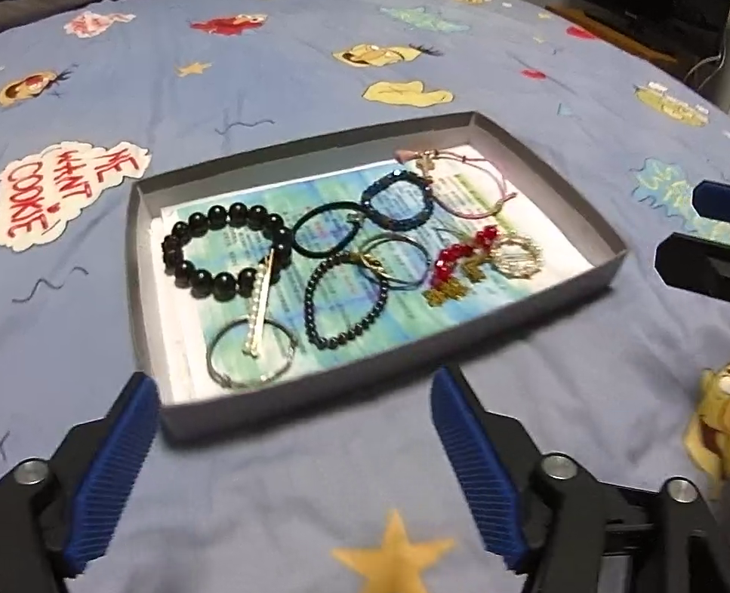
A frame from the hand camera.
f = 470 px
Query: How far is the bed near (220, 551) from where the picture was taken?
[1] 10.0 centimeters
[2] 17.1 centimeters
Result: [2]
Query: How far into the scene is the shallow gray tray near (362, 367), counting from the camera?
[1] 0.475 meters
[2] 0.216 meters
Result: [2]
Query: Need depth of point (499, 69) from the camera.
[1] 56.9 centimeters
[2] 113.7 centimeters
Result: [1]
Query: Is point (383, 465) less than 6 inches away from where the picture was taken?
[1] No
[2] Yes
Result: [1]
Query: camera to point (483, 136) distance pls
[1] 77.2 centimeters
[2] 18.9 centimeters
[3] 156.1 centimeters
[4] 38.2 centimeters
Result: [4]
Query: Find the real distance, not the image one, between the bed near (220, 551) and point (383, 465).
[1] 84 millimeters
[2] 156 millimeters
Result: [1]
